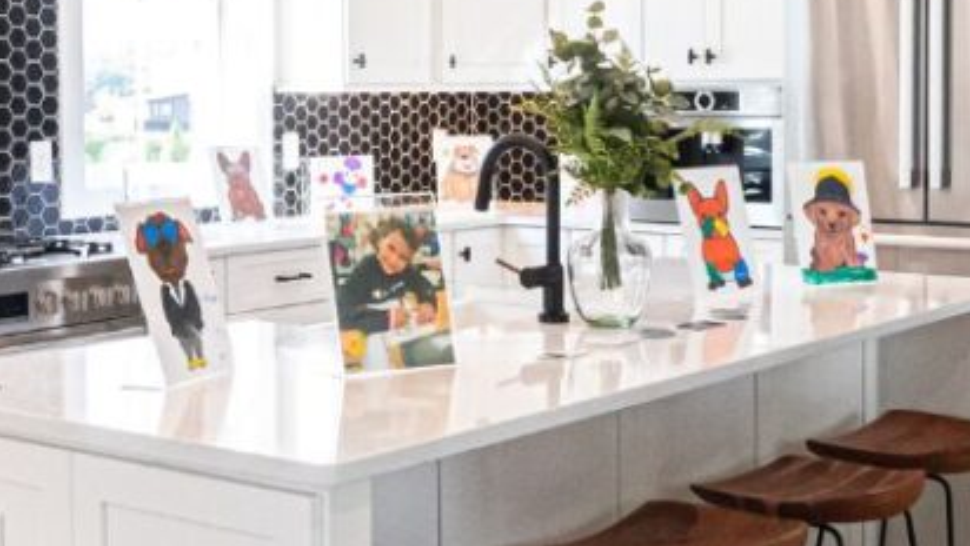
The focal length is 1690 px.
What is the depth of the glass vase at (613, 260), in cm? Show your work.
Opposite edges: (610, 192), (610, 330)
Real span ≈ 25.0 cm
Span in the image = 330 - 192 = 138 px
Distance = focal length · real span / span in the image = 1690 · 25.0 / 138 = 306.2 cm
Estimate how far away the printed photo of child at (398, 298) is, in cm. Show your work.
Opposite edges: (379, 206), (400, 369)
Real span ≈ 25.5 cm
Span in the image = √((400 - 379)² + (369 - 206)²) = 164 px
Distance = focal length · real span / span in the image = 1690 · 25.5 / 164 = 262.8 cm
